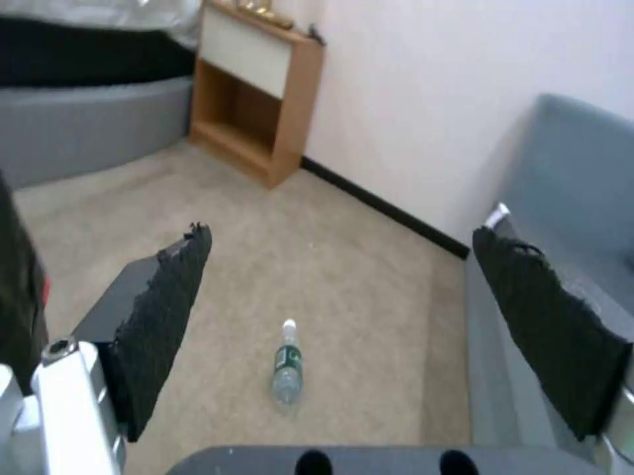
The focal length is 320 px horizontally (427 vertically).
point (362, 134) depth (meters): 1.430
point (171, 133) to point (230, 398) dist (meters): 0.930
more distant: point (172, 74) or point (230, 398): point (172, 74)
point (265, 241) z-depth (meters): 1.023
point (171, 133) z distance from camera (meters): 1.256
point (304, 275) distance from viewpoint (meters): 0.967
